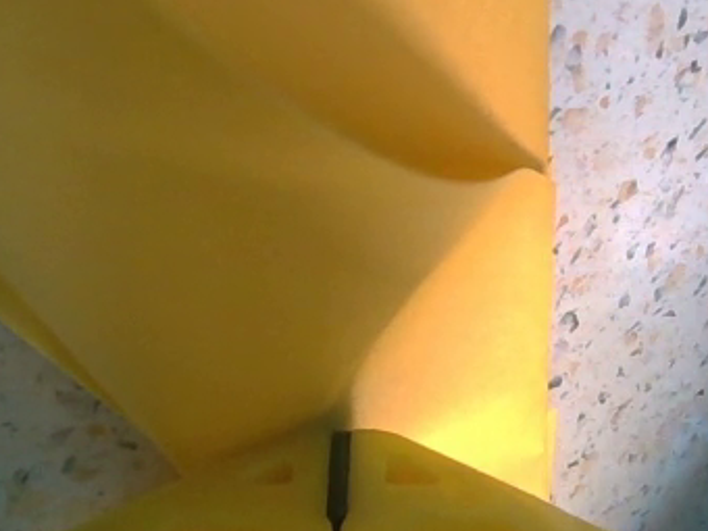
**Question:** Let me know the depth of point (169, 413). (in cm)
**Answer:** Point (169, 413) sits about 7.8 cm away.

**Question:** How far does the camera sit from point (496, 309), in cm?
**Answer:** Roughly 9.9 cm from the viewpoint.

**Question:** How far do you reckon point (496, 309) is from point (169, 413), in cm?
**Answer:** My estimate is 4.1 cm.

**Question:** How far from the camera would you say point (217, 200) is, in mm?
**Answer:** Roughly 69 mm from the viewpoint.

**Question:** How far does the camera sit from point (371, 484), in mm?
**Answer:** Depth: 79 mm.

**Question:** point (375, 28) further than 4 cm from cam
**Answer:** Yes.

